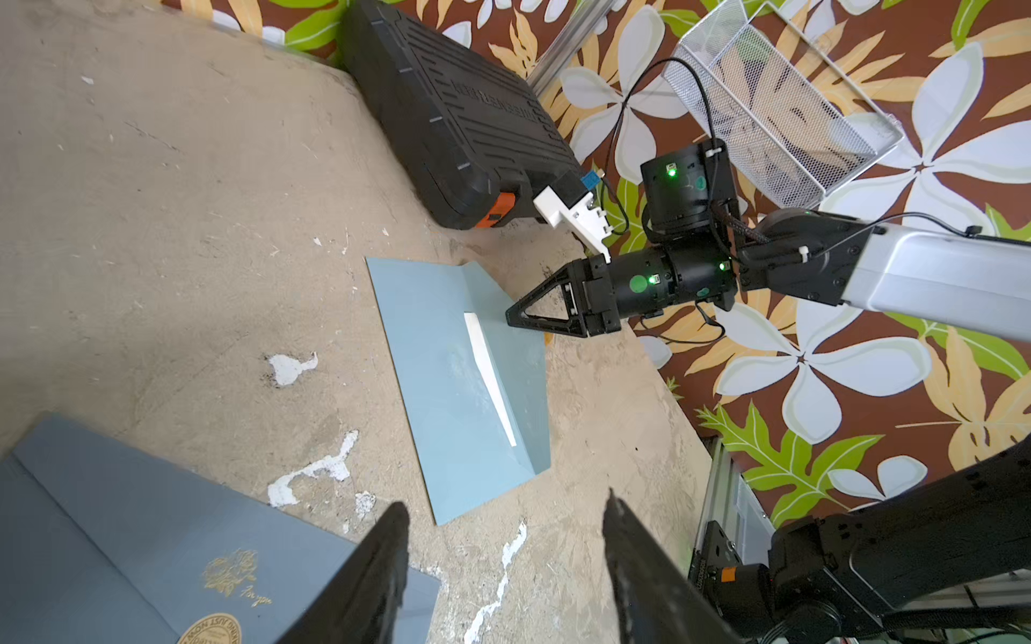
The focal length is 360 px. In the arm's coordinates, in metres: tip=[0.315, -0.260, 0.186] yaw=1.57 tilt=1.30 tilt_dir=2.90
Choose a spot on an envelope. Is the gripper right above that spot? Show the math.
Envelope: pixel (141, 553)
Going straight down, the gripper lands at: (306, 597)
Error right in the picture ≈ -0.077 m
Error up in the picture ≈ 0.010 m
Picture right, in the arm's axes = (cos(yaw), sin(yaw)) = (cos(1.57), sin(1.57)) = (0.001, 1.000)
Picture up, in the arm's axes = (-sin(yaw), cos(yaw)) = (-1.000, 0.001)
Move = error right · picture right + error up · picture up = -0.077 · (0.001, 1.000) + 0.010 · (-1.000, 0.001) = (-0.010, -0.077) m
Goal = tip + move = (0.315, -0.260) + (-0.010, -0.077) = (0.305, -0.337) m
Length of the move = √((-0.010)² + (-0.077)²) = 0.078 m
Lined up (within 0.02 m)? 0.078 ≥ 0.02, so no
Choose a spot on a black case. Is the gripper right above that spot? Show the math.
Black case: pixel (478, 144)
Going straight down, the gripper lands at: (306, 597)
Error right in the picture ≈ 0.021 m
Error up in the picture ≈ 0.393 m
Picture right, in the arm's axes = (cos(yaw), sin(yaw)) = (cos(1.57), sin(1.57)) = (0.001, 1.000)
Picture up, in the arm's axes = (-sin(yaw), cos(yaw)) = (-1.000, 0.001)
Move = error right · picture right + error up · picture up = 0.021 · (0.001, 1.000) + 0.393 · (-1.000, 0.001) = (-0.393, 0.021) m
Goal = tip + move = (0.315, -0.260) + (-0.393, 0.021) = (-0.078, -0.239) m
Length of the move = √((-0.393)² + 0.021²) = 0.394 m
Lined up (within 0.02 m)? 0.394 ≥ 0.02, so no
